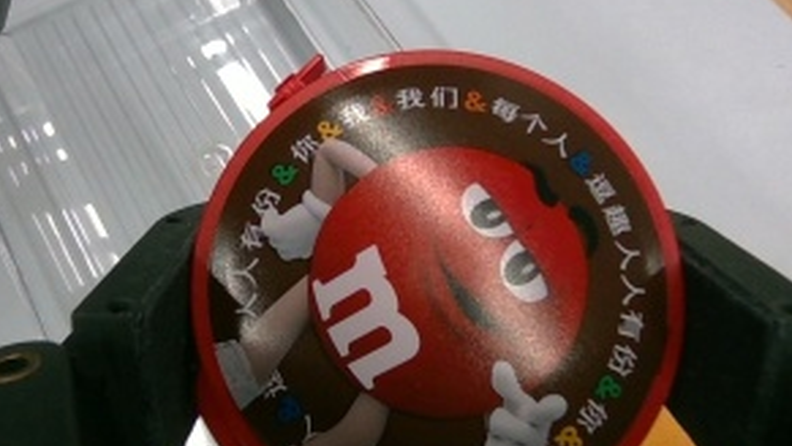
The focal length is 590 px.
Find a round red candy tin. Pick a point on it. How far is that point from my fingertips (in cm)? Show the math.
Where the fingertips would meet: pixel (415, 235), depth ≈ 11.2 cm
Round red candy tin: pixel (439, 276), depth ≈ 6.8 cm
Forward = object depth - fingertip depth = 6.8 - 11.2 = -4.4 cm
Right of the fingertips ≈ -0.1 cm
Down from the fingertips ≈ 0.2 cm
Distance = √(forward² + right² + down²) = √((-4.4)² + (-0.1)² + 0.2²) = 4.4 cm
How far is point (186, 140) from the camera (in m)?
0.288
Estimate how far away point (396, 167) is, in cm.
6.9
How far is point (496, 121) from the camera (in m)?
0.070
